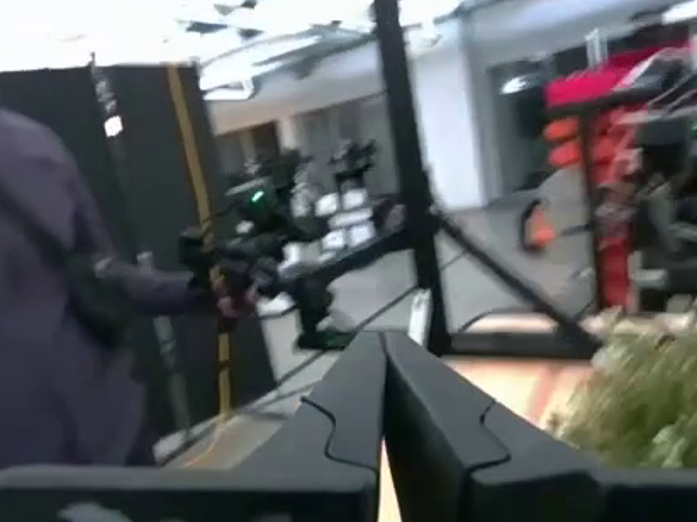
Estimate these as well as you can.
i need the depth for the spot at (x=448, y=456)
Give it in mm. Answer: Its depth is about 64 millimetres.
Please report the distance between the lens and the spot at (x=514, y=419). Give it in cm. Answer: Estimated at 7.0 centimetres.
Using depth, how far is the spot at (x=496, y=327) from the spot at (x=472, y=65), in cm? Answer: 425.8 centimetres or so.
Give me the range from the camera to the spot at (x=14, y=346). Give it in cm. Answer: Close to 59.3 centimetres.
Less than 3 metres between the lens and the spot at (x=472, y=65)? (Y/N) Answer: N
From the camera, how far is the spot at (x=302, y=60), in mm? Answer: Somewhere near 4630 millimetres.
